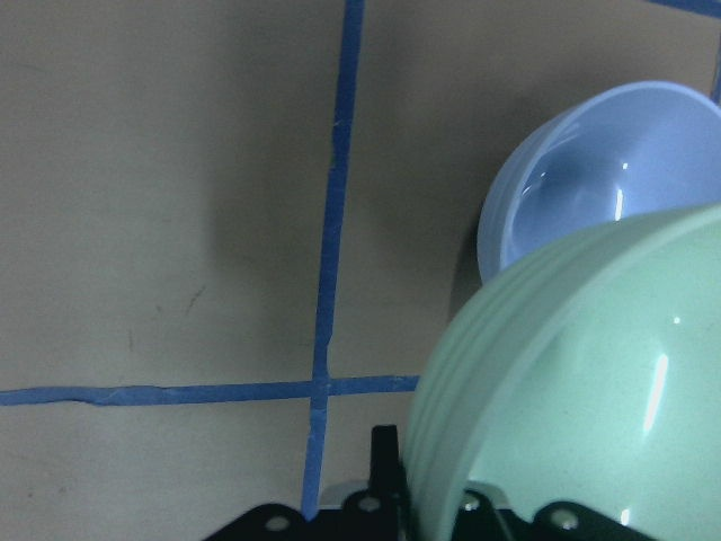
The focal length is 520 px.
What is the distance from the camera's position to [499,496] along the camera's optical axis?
121 mm

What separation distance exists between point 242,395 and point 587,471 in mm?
183

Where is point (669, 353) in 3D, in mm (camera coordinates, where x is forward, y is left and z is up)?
(162, -95, -25)

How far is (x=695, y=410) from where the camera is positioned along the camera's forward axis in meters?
0.164

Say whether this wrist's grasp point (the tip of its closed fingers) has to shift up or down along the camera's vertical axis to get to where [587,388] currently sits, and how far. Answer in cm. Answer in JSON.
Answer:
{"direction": "up", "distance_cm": 2.1}

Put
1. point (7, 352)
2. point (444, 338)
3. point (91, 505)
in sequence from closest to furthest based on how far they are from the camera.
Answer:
point (444, 338)
point (7, 352)
point (91, 505)

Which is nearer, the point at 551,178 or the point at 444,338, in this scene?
the point at 444,338

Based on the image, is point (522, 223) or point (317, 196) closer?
point (317, 196)

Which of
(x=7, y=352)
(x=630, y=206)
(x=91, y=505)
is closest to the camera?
(x=7, y=352)

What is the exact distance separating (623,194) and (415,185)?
12.3 centimetres

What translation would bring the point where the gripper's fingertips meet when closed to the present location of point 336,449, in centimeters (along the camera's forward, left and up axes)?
(15.0, 2.9, -4.7)

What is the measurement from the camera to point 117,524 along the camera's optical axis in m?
0.281

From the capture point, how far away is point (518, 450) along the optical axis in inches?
6.40

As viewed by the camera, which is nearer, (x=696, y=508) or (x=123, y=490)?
(x=696, y=508)

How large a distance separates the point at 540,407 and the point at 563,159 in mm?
177

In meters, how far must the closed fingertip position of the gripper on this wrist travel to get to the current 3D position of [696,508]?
0.096

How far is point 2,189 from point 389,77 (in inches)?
7.57

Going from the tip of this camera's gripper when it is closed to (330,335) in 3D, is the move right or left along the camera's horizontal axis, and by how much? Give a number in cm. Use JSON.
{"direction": "left", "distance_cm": 3.1}

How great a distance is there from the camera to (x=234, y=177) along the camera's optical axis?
0.263 meters

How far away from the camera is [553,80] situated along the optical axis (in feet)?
0.980

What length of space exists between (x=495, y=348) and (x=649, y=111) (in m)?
0.200

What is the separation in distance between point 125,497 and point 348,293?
16.2 cm

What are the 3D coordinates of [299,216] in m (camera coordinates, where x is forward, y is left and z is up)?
(0.276, 0.034, 0.029)

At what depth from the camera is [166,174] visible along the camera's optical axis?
25.4 cm

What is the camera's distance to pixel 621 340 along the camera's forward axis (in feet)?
0.526

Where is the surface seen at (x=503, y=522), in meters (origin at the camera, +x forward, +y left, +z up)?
(0.109, -0.029, -0.052)

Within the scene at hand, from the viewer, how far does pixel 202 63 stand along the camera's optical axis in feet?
0.813
